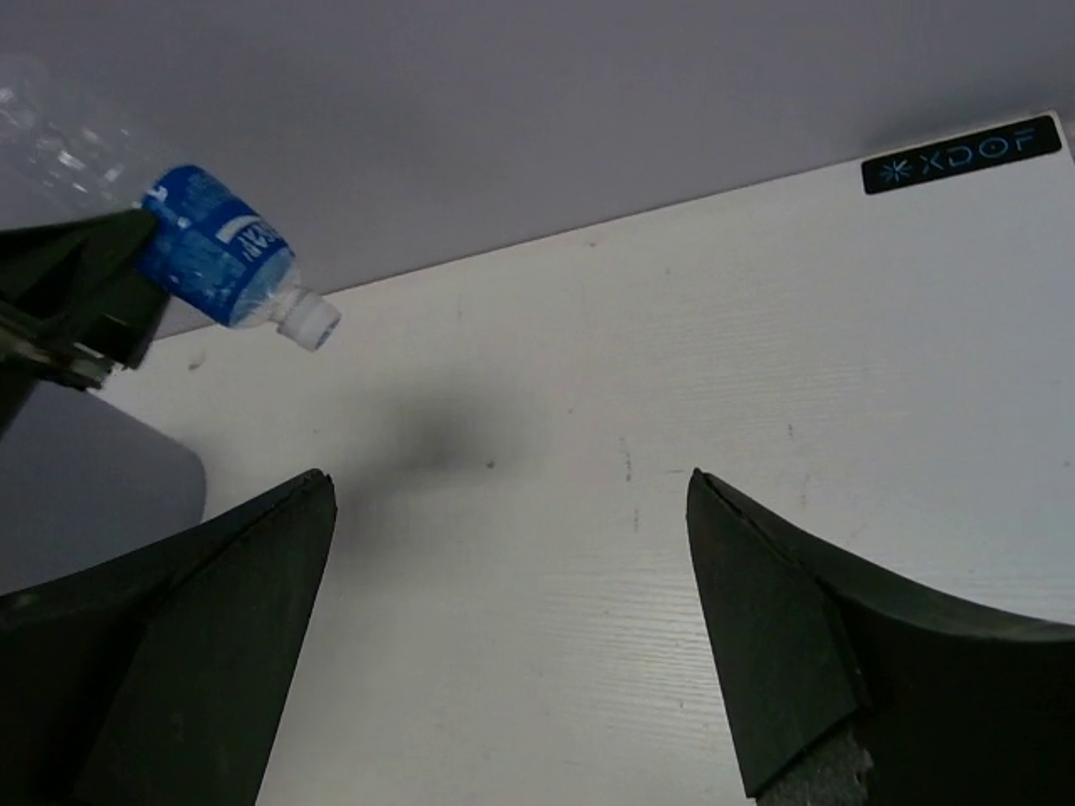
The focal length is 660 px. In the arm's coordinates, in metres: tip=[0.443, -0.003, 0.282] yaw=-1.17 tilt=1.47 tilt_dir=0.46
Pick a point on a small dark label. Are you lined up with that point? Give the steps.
Small dark label: at (966, 155)
Going straight down, the gripper lands at: (756, 685)
Offset right in the image ~ 0.192 m
Offset up in the image ~ 0.313 m
Image right, in the arm's axes = (cos(yaw), sin(yaw)) = (cos(-1.17), sin(-1.17)) = (0.390, -0.921)
Image up, in the arm's axes = (-sin(yaw), cos(yaw)) = (0.921, 0.390)
Move = offset right * image right + offset up * image up = 0.192 * (0.390, -0.921) + 0.313 * (0.921, 0.390) = (0.363, -0.055) m
New position = tip + move = (0.443, -0.003) + (0.363, -0.055) = (0.806, -0.058) m
Distance to move = sqrt(0.363**2 + (-0.055)**2) = 0.367 m
Lined up (within 0.02 m)? 0.367 >= 0.02, so no
